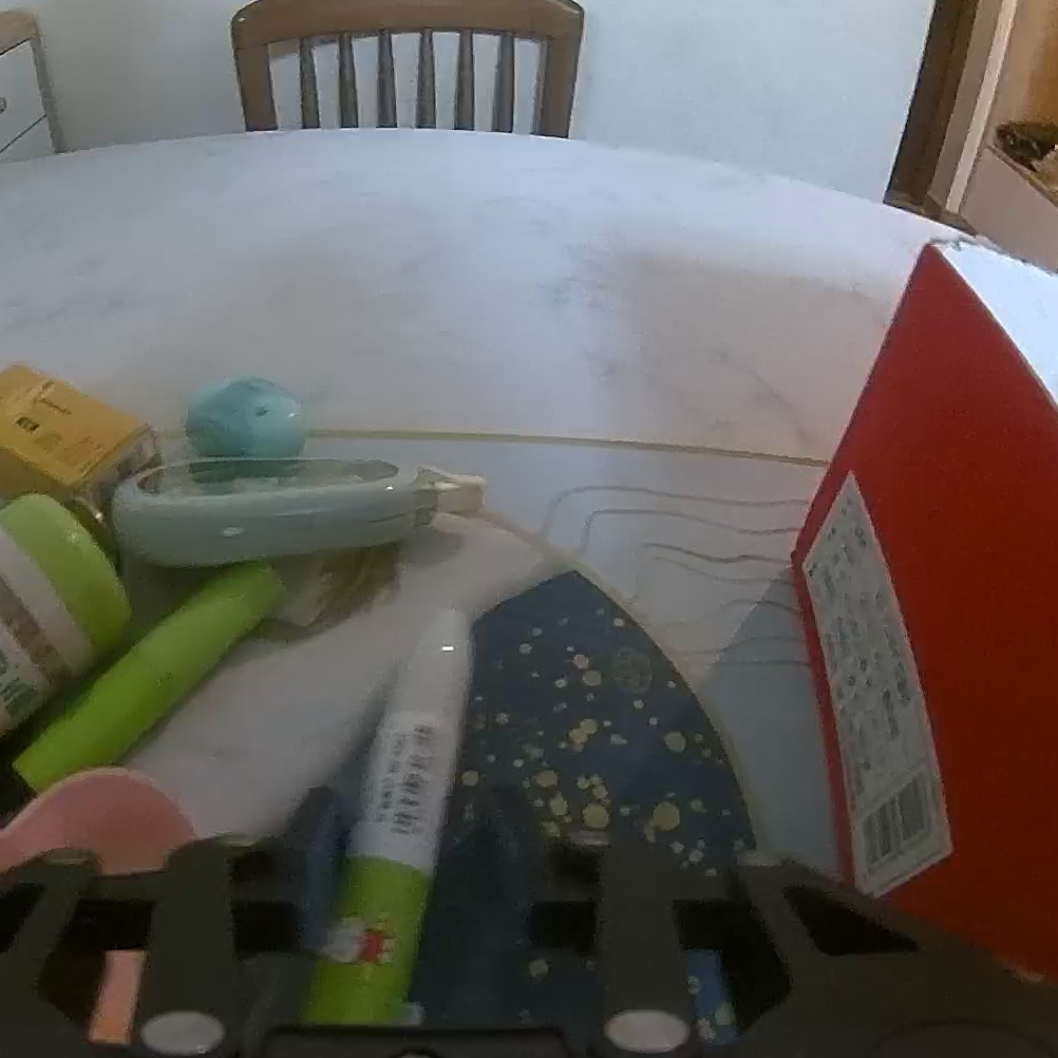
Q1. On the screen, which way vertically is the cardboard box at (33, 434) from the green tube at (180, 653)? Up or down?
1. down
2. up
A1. 2

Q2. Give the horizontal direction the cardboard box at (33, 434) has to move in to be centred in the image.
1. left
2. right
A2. 2

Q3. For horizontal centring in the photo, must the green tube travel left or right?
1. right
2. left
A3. 1

